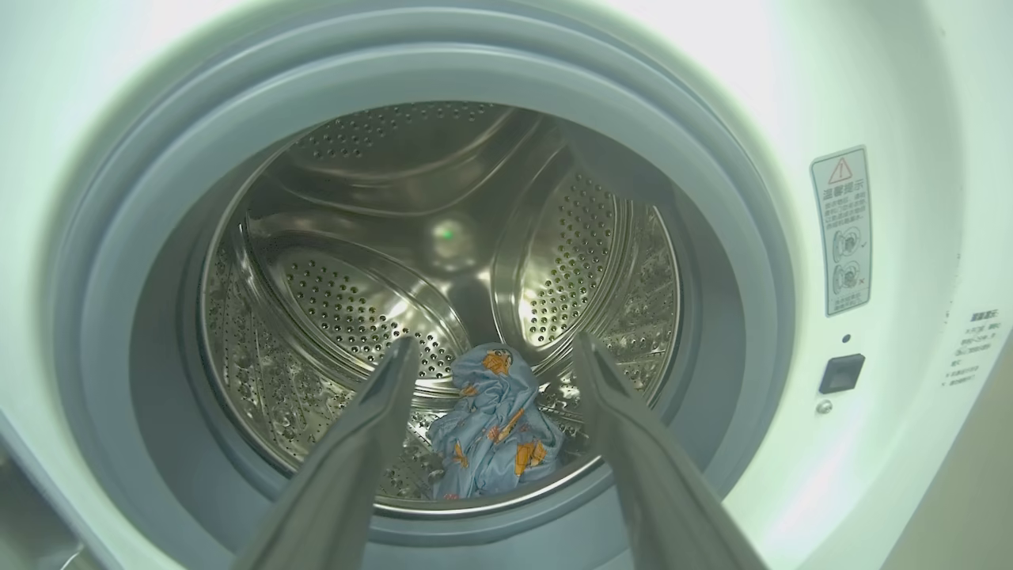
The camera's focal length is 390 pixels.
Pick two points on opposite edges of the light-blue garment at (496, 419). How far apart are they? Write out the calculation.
Physical span ≈ 13.3 cm
Edges: (431, 425), (542, 415)
Apparent span = √((542 − 431)² + (425 − 415)²) = 111 px
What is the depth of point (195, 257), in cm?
18.7
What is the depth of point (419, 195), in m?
0.449
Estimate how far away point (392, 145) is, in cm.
42.3
